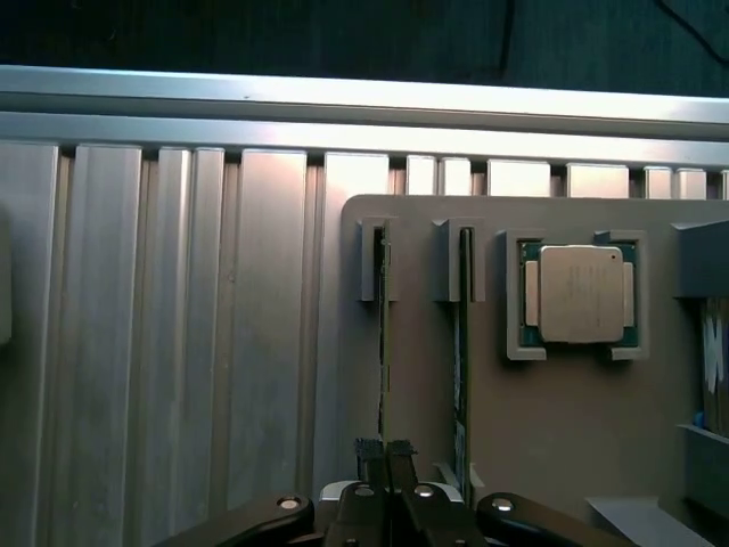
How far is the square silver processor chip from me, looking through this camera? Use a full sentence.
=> The image puts the square silver processor chip at a depth of 0.196 meters.
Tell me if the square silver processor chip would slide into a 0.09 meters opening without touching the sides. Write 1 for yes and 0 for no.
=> 1
